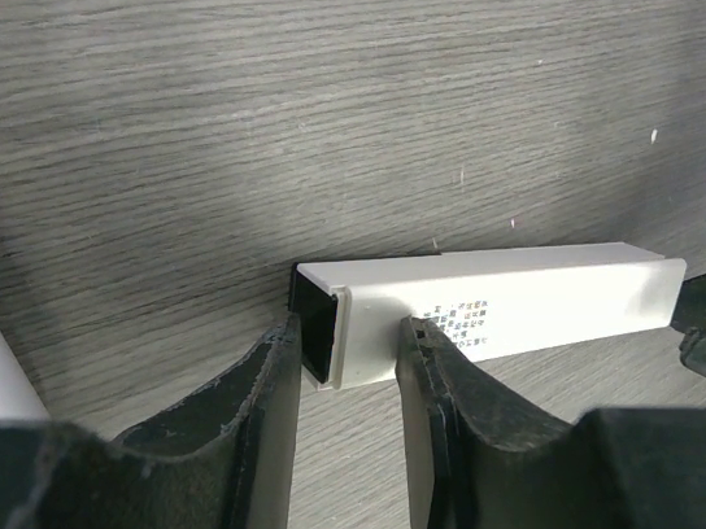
Is the point at (436, 431) nearer the camera than the point at (105, 482), or is it the reverse?
point at (105, 482)
Is the point at (421, 349) nearer the camera than the point at (474, 419), or is it the reverse?
point at (474, 419)
Is the point at (519, 261) nearer the camera than the point at (369, 309), or is it the reverse?
point at (369, 309)
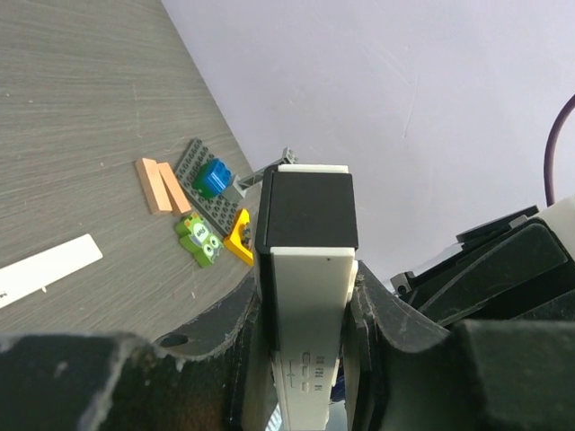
Is the point at (2, 24) nearer the camera than the point at (67, 46), or is it the reverse?
point at (2, 24)
Is the point at (304, 343) nearer the camera than the point at (74, 323), or is it the reverse?
point at (304, 343)
Is the point at (478, 368) nearer the camera than the point at (548, 104), or is it the reverse?
point at (478, 368)
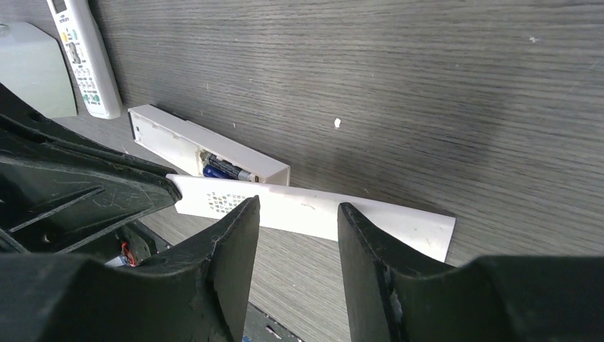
Is the point at (103, 247) nearer the camera than the point at (557, 198), or is it the reverse?
point at (557, 198)
Is the point at (211, 311) nearer the camera than the point at (560, 125), or is it the reverse?
point at (211, 311)
Is the point at (469, 219) nearer the camera than the point at (40, 311), or is it the reverse?
point at (40, 311)
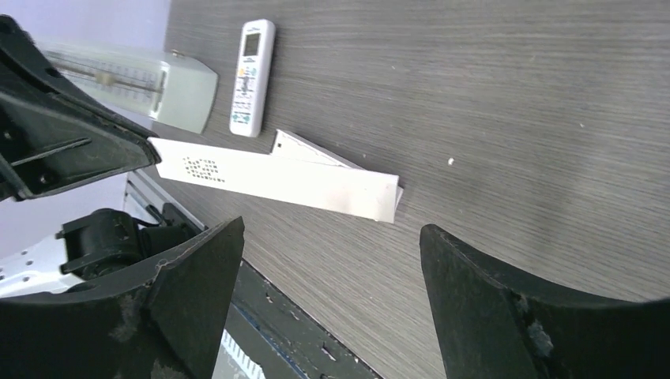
Is the point at (510, 86) nearer the camera than the point at (239, 141), or is it the reverse?
point at (510, 86)
Is the point at (438, 328) nearer the camera than the point at (583, 144), or is it the reverse?
point at (438, 328)
Is the point at (623, 164) nearer the camera than the point at (290, 260), or is it the reverse?
point at (623, 164)
